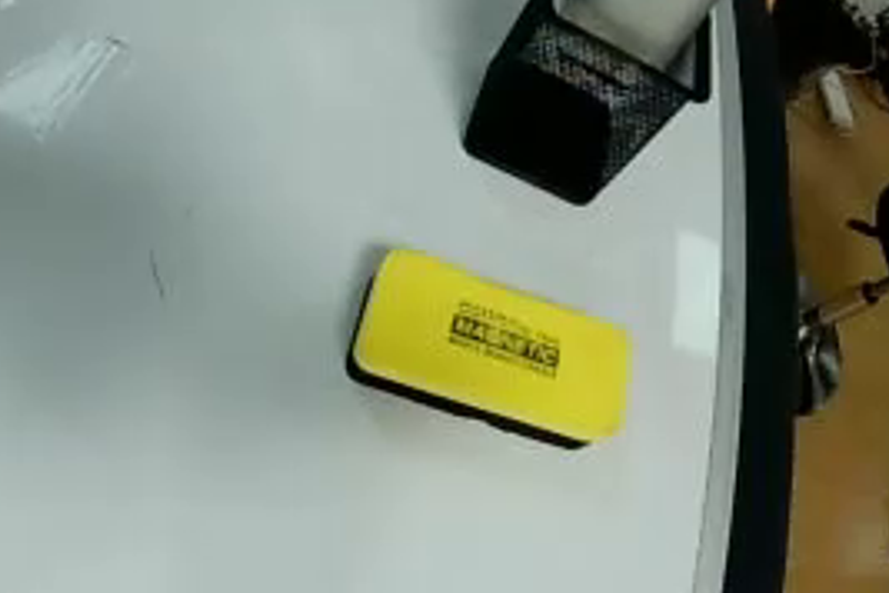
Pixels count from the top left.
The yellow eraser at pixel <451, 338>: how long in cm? About 11.0cm
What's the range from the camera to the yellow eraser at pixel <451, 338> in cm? About 26.7cm
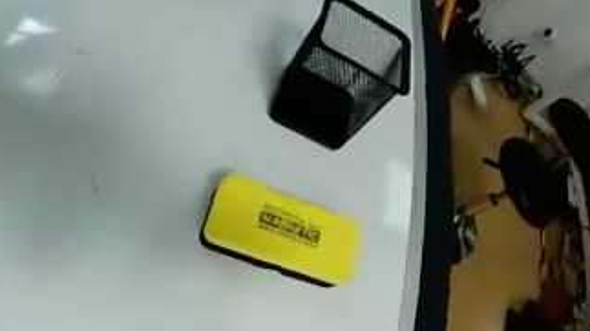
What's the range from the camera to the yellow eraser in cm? About 26.1cm
